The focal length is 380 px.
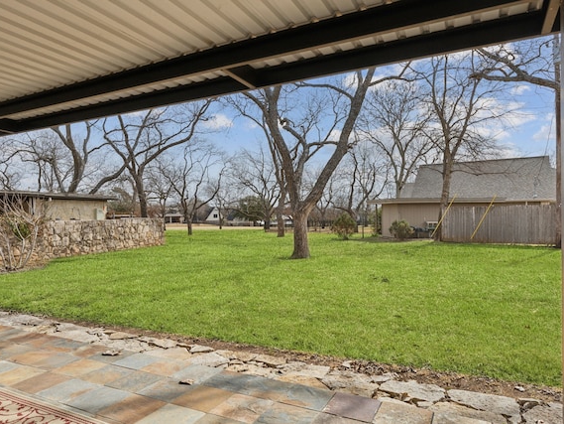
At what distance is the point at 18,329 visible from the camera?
4.20m

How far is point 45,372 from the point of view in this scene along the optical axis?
296cm

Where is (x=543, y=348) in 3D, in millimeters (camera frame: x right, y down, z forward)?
(2539, 1318, 3658)

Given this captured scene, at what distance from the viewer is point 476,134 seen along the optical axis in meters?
14.6

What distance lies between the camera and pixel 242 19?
2.15 m

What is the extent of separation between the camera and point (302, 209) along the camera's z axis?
11.1 metres

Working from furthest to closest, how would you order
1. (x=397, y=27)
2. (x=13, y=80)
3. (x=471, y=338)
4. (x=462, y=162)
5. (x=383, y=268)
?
(x=462, y=162), (x=383, y=268), (x=471, y=338), (x=13, y=80), (x=397, y=27)

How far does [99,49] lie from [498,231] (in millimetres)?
14392

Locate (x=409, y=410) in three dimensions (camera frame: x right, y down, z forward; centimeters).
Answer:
(80, 124, 235)

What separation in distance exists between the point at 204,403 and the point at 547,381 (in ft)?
8.61

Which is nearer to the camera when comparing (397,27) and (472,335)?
(397,27)

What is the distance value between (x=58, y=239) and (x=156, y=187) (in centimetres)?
1438

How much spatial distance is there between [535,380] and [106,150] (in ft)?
79.3

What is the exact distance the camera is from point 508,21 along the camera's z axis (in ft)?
6.88

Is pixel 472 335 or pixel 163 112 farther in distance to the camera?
pixel 163 112

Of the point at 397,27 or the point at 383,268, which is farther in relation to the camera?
the point at 383,268

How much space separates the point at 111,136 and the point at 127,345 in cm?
2088

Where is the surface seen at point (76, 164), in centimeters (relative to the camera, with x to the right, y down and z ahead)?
(-1155, -268, 2103)

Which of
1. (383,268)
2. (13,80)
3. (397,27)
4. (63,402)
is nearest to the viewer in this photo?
(397,27)

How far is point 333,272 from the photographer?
7976 millimetres

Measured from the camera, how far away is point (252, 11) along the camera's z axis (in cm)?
207

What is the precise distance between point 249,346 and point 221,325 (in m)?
0.82

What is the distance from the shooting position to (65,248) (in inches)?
455
